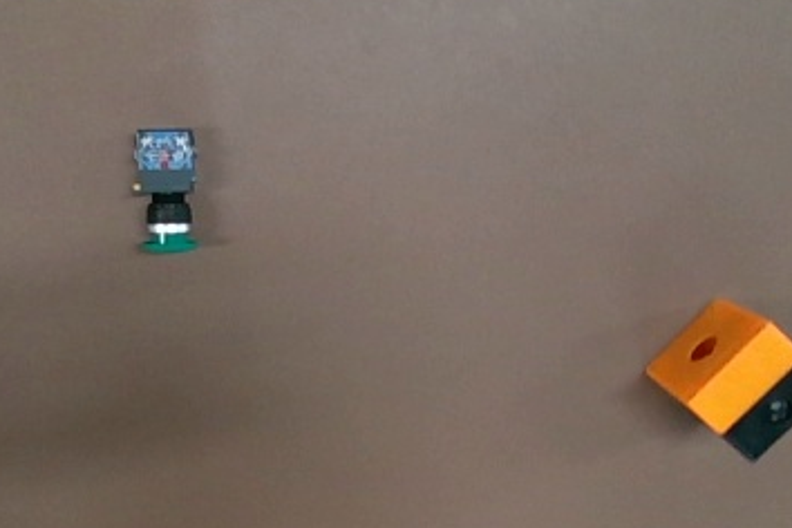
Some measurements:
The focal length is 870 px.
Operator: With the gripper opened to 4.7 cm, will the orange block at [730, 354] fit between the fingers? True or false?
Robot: false
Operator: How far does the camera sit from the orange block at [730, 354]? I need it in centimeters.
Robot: 54.9 cm
